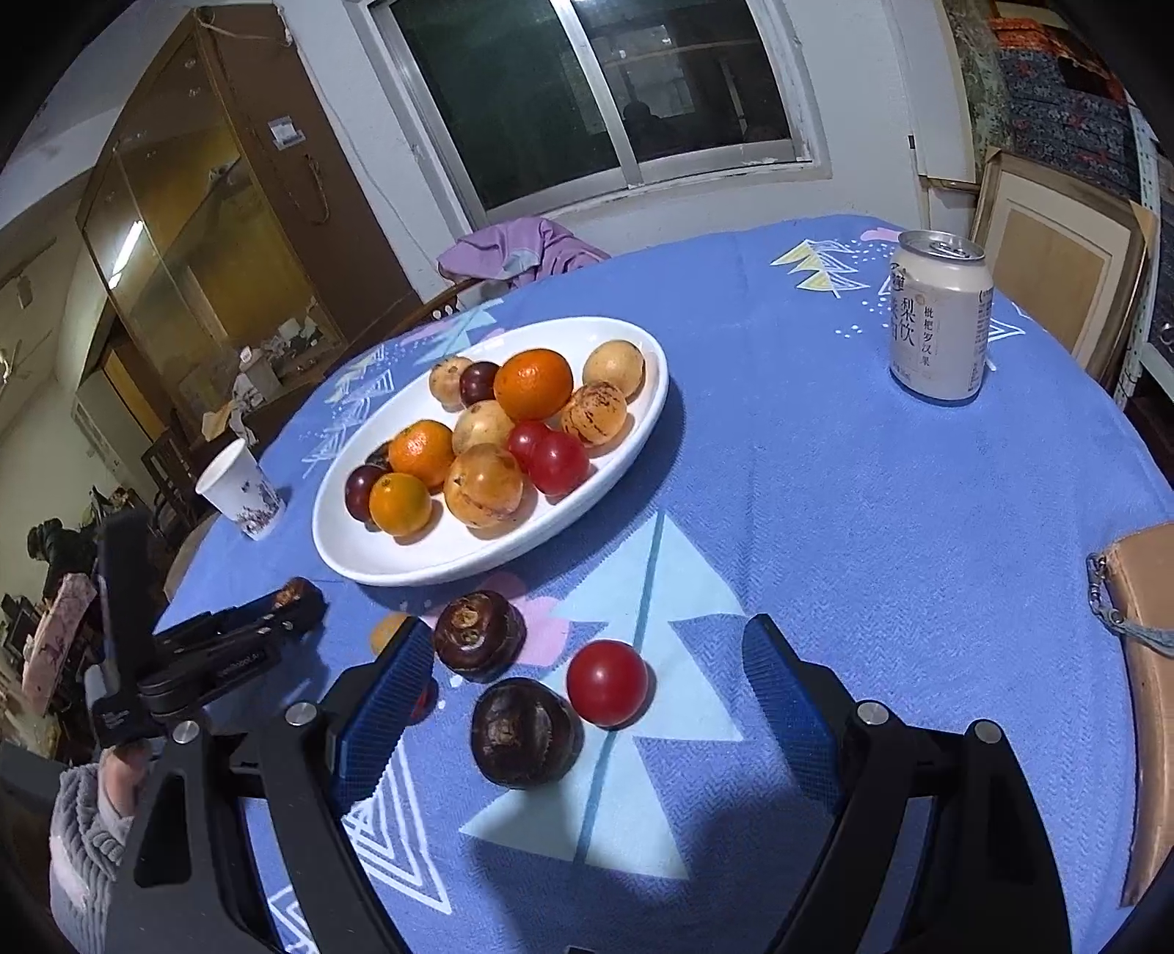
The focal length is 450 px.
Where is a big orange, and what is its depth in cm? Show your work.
Position in the image: (536, 382)
Edge pixels: (502, 406), (567, 363)
Size in pixels = √((567 − 502)² + (406 − 363)²) = 78 px
Actual size ≈ 4.5 cm
Depth = focal length × actual size ÷ size in pixels = 450 × 4.5 ÷ 78 = 26.0 cm
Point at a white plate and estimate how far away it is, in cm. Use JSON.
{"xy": [352, 551], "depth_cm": 25.0}
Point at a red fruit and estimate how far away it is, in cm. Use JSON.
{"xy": [609, 674], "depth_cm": 14.4}
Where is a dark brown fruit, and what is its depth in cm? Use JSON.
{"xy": [527, 733], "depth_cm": 14.2}
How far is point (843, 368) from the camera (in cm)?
25.0
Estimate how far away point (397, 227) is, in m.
1.192
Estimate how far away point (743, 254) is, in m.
0.418
